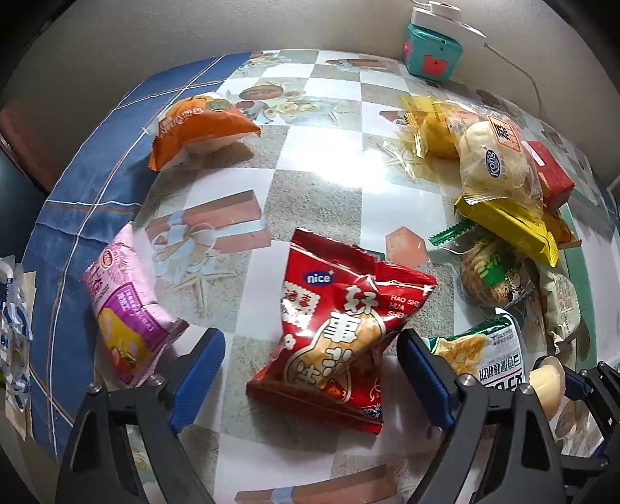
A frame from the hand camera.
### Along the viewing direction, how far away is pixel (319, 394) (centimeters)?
Roughly 9.2 cm.

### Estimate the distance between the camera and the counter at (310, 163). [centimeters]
About 17.5 cm.

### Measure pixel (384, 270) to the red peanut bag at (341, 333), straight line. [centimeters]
Looks like 3.6 cm.

